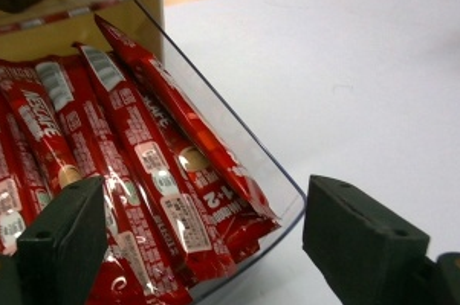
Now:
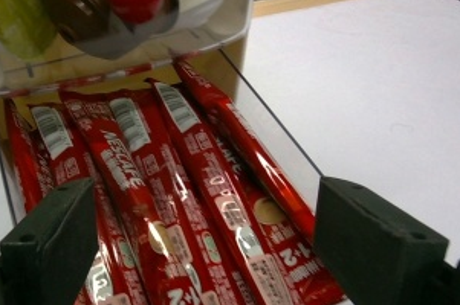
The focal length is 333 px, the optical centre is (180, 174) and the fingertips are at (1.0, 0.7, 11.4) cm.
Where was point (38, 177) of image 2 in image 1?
out of view
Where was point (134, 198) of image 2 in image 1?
[46, 145]
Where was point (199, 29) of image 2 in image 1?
out of view
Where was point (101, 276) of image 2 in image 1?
[16, 222]
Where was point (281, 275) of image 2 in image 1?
[198, 212]
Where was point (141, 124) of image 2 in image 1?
[65, 84]
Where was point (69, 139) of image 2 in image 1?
out of view
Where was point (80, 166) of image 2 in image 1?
[1, 126]
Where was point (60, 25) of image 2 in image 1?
out of view
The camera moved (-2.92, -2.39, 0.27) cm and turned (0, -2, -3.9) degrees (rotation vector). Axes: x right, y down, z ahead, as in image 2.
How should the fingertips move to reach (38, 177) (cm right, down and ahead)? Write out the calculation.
Same point in image 1: out of view, so can't triangulate
Estimated depth ≈ 14.2 cm
Right of the camera = (x − centre x) × depth / focal length = (38 − 180) × 14.2 / 333 = -6.1 cm
Down from the camera = (y − centre y) × depth / focal length = (177 − 174) × 14.2 / 333 = 0.1 cm
From the fingertips = (right, down, depth) − fingertips = (-6.1, 0.1, 14.2) − (1.0, 0.7, 11.4) = (-7.1, -0.6, 2.8) cm
Between the fingers? no
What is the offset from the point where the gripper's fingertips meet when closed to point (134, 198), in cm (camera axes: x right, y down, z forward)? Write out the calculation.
Same point in image 1: (46, 145)
Lens distortion: small
Without the rotation = (46, 145) rotated by (0, 2, 3.9) degrees = (62, 137)
Disparity in x = 62 − 134 = -72 px
Pixels from centre = 62 − 180 = -118 px
Depth = (focal length × move right − pixels from centre × move ahead) / disparity = (333 × (-2.92) − (-118) × 0.27) / (-72) = (-972.36 − (-31.86)) / (-72) = -940.5 / (-72) = 13.1 cm
Right of the camera = (x − centre x) × depth / focal length = (134 − 180) × 13.1 / 333 = -1.8 cm
Down from the camera = (y − centre y) × depth / focal length = (198 − 174) × 13.1 / 333 = 0.9 cm
From the fingertips = (right, down, depth) − fingertips = (-1.8, 0.9, 13.1) − (1.0, 0.7, 11.4) = (-2.8, 0.2, 1.7) cm
Between the fingers? no
